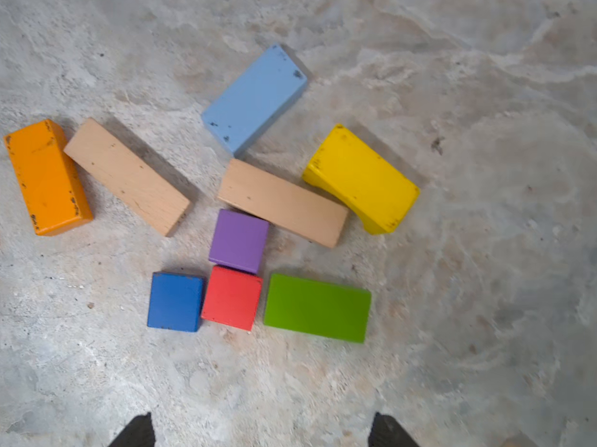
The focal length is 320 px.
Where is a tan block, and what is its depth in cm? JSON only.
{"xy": [96, 150], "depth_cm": 18.7}
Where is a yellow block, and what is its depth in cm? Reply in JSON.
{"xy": [348, 170], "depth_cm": 17.5}
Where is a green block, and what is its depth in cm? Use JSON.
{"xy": [313, 307], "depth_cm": 18.8}
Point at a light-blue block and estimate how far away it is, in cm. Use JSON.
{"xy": [265, 90], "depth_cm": 18.8}
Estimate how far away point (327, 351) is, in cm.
20.3
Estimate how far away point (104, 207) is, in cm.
20.1
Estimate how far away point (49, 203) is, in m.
0.19
